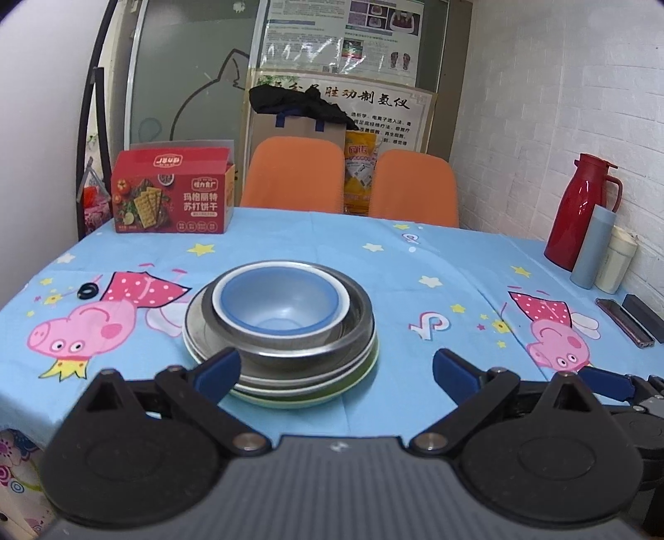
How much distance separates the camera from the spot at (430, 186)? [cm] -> Maybe 114.4 cm.
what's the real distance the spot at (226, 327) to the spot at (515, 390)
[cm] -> Around 19.3 cm.
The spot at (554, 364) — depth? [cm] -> I'd say 30.7 cm.
